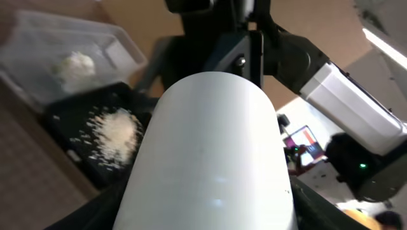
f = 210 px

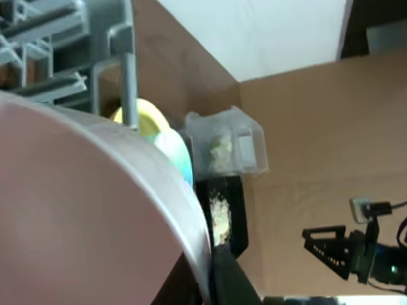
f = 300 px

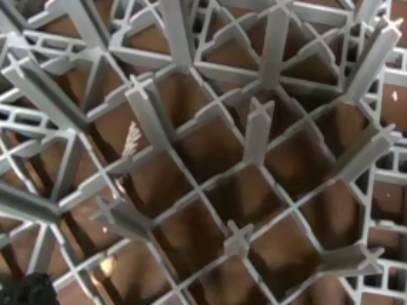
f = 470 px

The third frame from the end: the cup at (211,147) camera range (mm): 66
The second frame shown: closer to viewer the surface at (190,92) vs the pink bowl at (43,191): pink bowl at (43,191)
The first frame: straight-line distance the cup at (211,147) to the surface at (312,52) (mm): 227
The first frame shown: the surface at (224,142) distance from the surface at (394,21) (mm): 4046
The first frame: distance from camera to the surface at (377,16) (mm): 2993
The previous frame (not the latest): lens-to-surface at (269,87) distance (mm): 1110
